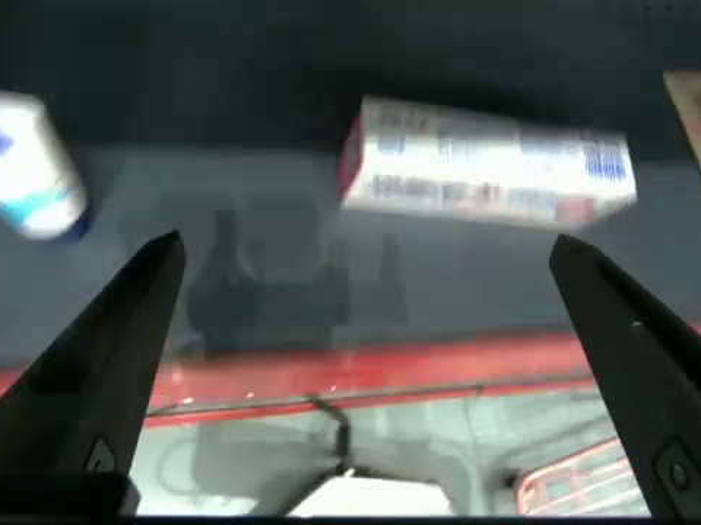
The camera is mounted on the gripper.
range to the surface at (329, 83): 14.1 in
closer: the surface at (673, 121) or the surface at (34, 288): the surface at (34, 288)
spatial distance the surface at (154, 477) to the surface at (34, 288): 5.2 in
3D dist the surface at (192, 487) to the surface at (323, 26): 13.4 in
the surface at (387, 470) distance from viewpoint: 12.5 in
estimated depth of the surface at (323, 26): 14.7 in
